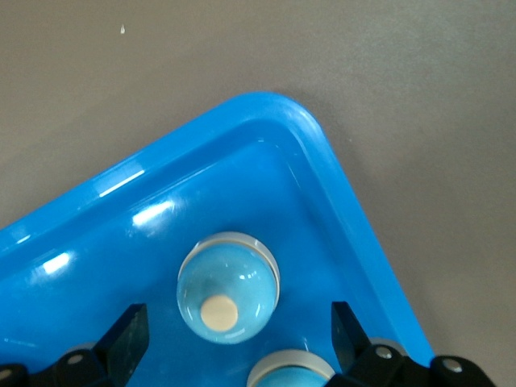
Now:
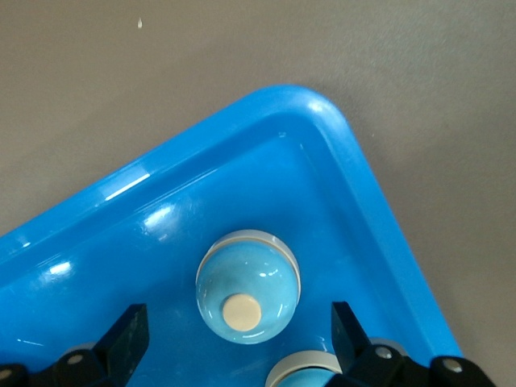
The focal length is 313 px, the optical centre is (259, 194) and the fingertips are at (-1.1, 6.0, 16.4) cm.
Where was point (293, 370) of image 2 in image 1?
[273, 369]
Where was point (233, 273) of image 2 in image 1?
[212, 275]
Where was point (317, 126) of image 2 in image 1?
[293, 133]
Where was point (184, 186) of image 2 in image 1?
[171, 187]
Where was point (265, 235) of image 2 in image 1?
[246, 237]
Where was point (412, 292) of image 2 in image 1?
[384, 293]
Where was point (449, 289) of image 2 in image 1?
[424, 290]
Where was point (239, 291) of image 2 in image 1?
[217, 292]
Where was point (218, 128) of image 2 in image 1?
[199, 133]
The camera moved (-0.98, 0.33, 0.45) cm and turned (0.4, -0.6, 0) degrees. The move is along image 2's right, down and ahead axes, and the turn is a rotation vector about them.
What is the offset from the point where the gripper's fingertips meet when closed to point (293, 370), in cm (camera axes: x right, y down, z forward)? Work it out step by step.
Same point in image 1: (273, 369)
Lens distortion: small
Without the rotation = (273, 369) rotated by (-0.4, 0.6, 0) degrees = (276, 372)
Parallax in x = 276 - 293 = -17 px
Pixels from centre = 276 - 259 = 17 px
Depth = (focal length * move right - pixels from centre * move ahead) / parallax = (313 * (-0.98) - 17 * 0.45) / (-17) = (-306.74 - 7.65) / (-17) = -314.39 / (-17) = 18.5 cm
Right of the camera = (x - centre x) * depth / focal length = (293 - 259) * 18.5 / 313 = 2.0 cm
Down from the camera = (y - centre y) * depth / focal length = (370 - 194) * 18.5 / 313 = 10.4 cm
From the fingertips = (right, down, depth) - fingertips = (2.0, 10.4, 18.5) - (-1.1, 6.0, 16.4) = (3.1, 4.4, 2.1) cm
Between the fingers? no
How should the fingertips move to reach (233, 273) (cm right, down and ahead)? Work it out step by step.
Same point in image 1: (212, 275)
Lens distortion: small
Without the rotation = (212, 275) rotated by (-0.4, 0.6, 0) degrees = (215, 277)
Parallax in x = 215 - 233 = -18 px
Pixels from centre = 215 - 259 = -44 px
Depth = (focal length * move right - pixels from centre * move ahead) / parallax = (313 * (-0.98) - (-44) * 0.45) / (-18) = (-306.74 - (-19.8)) / (-18) = -286.94 / (-18) = 15.9 cm
Right of the camera = (x - centre x) * depth / focal length = (233 - 259) * 15.9 / 313 = -1.3 cm
Down from the camera = (y - centre y) * depth / focal length = (273 - 194) * 15.9 / 313 = 4.0 cm
From the fingertips = (right, down, depth) - fingertips = (-1.3, 4.0, 15.9) - (-1.1, 6.0, 16.4) = (-0.2, -2.0, -0.5) cm
Between the fingers? no
